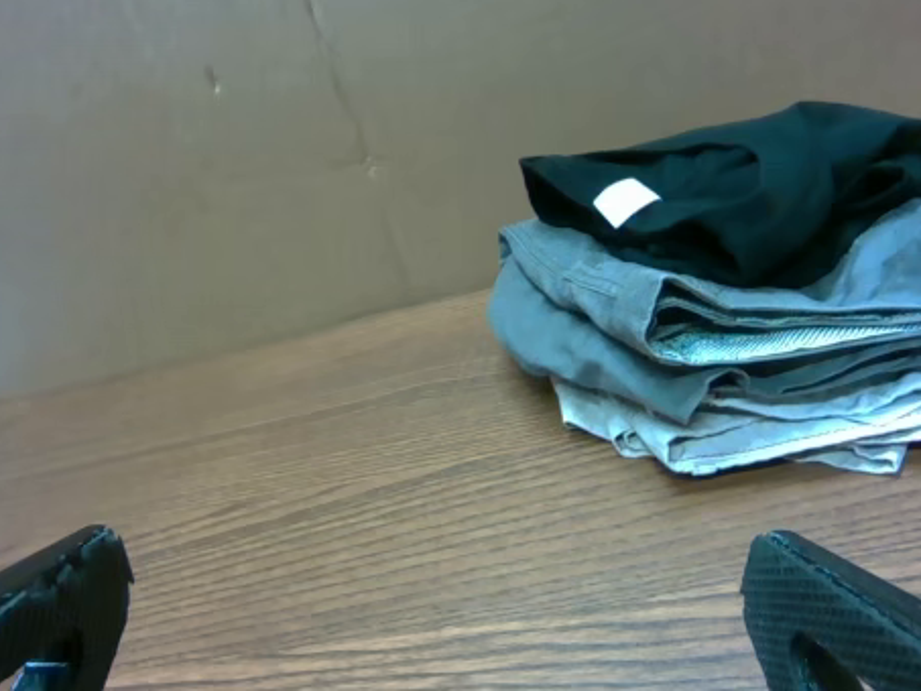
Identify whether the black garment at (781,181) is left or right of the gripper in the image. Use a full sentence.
With the gripper as reference, the black garment at (781,181) sits to the right.

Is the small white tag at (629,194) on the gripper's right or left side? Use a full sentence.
For alignment with the small white tag at (629,194), the direction of travel is right.

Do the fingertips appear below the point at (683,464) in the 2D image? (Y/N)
Y.

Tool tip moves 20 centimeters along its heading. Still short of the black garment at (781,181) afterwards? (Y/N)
Y

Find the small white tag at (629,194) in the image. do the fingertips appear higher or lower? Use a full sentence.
In the image, the fingertips appear lower than the small white tag at (629,194).

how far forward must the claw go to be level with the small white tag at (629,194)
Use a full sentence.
Only counting the approach direction, the small white tag at (629,194) is forward of the fingertip plane by 34.6 centimeters.

